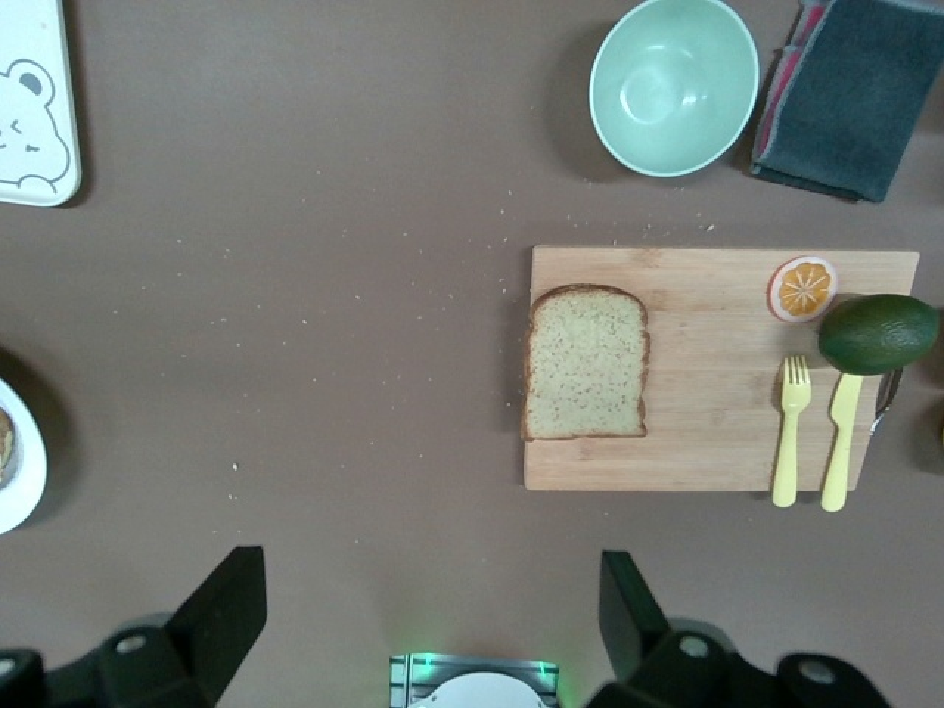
Relative to where the jaws point in the wrist view, the wooden cutting board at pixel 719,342 is 32 millimeters up.
In this image, the wooden cutting board sits on the gripper's right.
Measured at the fingertips, my distance to the bread slice at pixel 587,338 is 353 millimeters.
The depth of the wooden cutting board is 508 millimeters.
